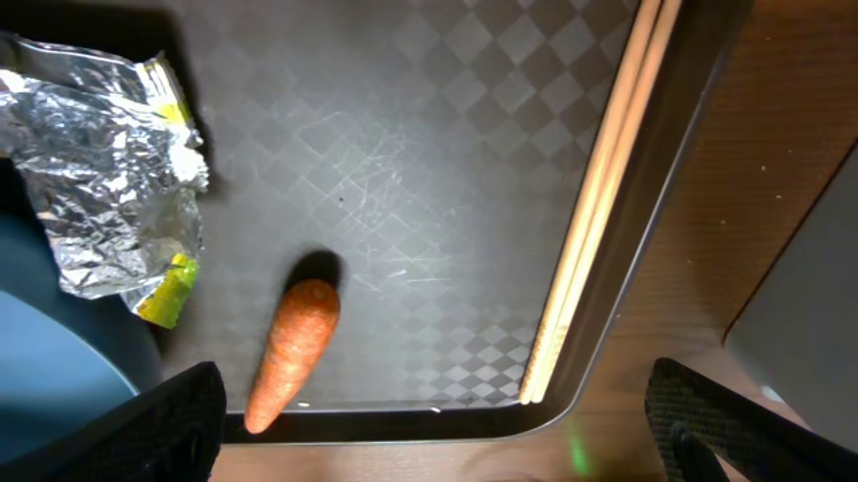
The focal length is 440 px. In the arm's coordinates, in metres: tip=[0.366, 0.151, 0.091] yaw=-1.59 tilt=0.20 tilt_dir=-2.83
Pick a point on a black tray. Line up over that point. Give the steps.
Black tray: at (400, 114)
Where the gripper would land: (410, 179)
Error right in the image ~ -0.004 m
Error up in the image ~ 0.028 m
Image right, in the arm's axes = (cos(yaw), sin(yaw)) = (cos(-1.59), sin(-1.59)) = (-0.019, -1.000)
Image up, in the arm's axes = (-sin(yaw), cos(yaw)) = (1.000, -0.019)
Move = error right * image right + error up * image up = -0.004 * (-0.019, -1.000) + 0.028 * (1.000, -0.019) = (0.028, 0.003) m
Goal = tip + move = (0.366, 0.151) + (0.028, 0.003) = (0.394, 0.154) m
Distance to move = sqrt(0.028**2 + 0.003**2) = 0.028 m
Lined up to begin with (within 0.02 m)? 0.028 >= 0.02, so no
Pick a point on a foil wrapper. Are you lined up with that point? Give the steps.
Foil wrapper: at (99, 135)
Where the gripper would land: (410, 179)
Error right in the image ~ -0.110 m
Error up in the image ~ 0.026 m
Image right, in the arm's axes = (cos(yaw), sin(yaw)) = (cos(-1.59), sin(-1.59)) = (-0.019, -1.000)
Image up, in the arm's axes = (-sin(yaw), cos(yaw)) = (1.000, -0.019)
Move = error right * image right + error up * image up = -0.110 * (-0.019, -1.000) + 0.026 * (1.000, -0.019) = (0.028, 0.110) m
Goal = tip + move = (0.366, 0.151) + (0.028, 0.110) = (0.394, 0.261) m
Distance to move = sqrt(0.028**2 + 0.110**2) = 0.114 m
Lined up (within 0.02 m)? 0.114 >= 0.02, so no
